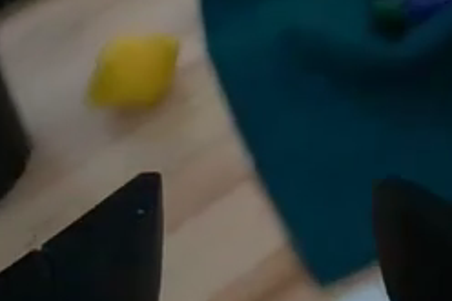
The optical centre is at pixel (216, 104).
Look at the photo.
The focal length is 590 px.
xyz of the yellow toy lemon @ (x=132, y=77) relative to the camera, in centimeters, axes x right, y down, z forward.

(-4.8, -1.6, 34.1)

